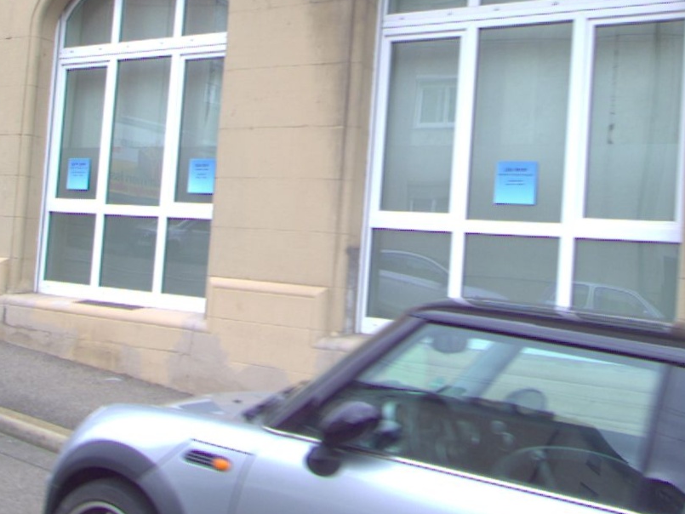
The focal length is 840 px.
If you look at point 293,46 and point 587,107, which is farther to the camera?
point 293,46

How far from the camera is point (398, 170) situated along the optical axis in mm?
6755

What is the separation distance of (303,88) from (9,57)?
365 cm

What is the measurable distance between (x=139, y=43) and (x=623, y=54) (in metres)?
4.44

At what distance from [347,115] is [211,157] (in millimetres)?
1796

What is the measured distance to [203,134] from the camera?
7.90m

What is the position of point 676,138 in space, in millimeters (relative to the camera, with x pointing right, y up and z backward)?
(2287, 785, -5751)

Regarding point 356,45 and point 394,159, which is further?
point 394,159

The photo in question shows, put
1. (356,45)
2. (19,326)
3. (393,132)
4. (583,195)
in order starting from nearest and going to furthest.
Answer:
(583,195)
(356,45)
(393,132)
(19,326)

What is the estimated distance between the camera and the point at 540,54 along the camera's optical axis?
20.6ft

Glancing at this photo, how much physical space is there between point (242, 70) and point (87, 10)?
2.73 metres

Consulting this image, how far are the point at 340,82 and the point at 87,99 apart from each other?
348 cm

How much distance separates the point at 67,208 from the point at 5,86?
1.39m

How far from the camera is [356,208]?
650cm

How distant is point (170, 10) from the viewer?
8.23 metres

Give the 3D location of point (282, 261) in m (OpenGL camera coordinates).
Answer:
(-0.48, -0.03, -6.67)

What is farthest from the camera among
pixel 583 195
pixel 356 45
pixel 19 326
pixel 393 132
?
pixel 19 326

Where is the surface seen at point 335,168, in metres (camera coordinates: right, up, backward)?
(-0.06, 0.66, -6.48)

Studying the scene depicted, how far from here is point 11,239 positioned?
329 inches

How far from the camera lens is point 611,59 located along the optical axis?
19.7 ft

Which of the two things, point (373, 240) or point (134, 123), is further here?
point (134, 123)

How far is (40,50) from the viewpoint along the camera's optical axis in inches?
330

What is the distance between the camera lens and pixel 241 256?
6867 millimetres
